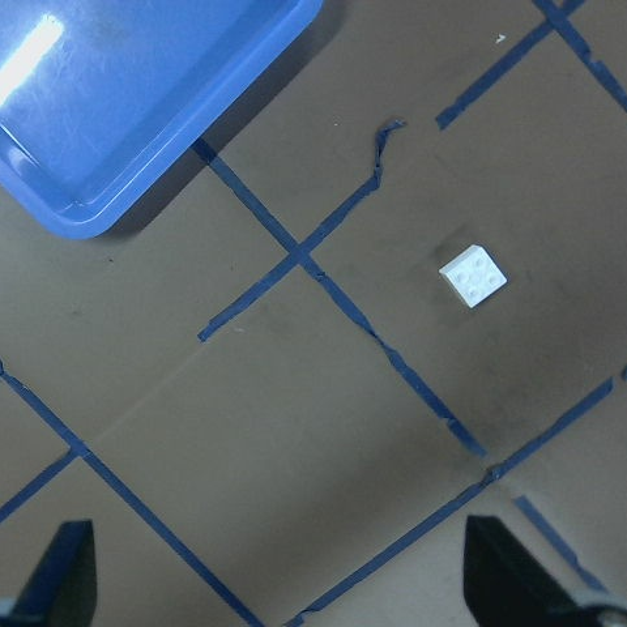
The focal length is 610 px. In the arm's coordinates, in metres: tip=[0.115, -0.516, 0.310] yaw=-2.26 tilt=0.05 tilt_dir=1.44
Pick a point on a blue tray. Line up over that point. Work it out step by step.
Blue tray: pixel (76, 98)
Going straight down, the gripper lands at: (265, 330)
Gap right in the image ≈ -0.138 m
Gap up in the image ≈ 0.178 m
Image right, in the arm's axes = (cos(yaw), sin(yaw)) = (cos(-2.26), sin(-2.26)) = (-0.636, -0.772)
Image up, in the arm's axes = (-sin(yaw), cos(yaw)) = (0.772, -0.636)
Move = gap right · image right + gap up · image up = -0.138 · (-0.636, -0.772) + 0.178 · (0.772, -0.636) = (0.225, -0.007) m
New position = tip + move = (0.115, -0.516) + (0.225, -0.007) = (0.340, -0.523) m
Length of the move = √(0.225² + (-0.007)²) = 0.225 m
Lined up already (within 0.02 m)? 0.225 ≥ 0.02, so no
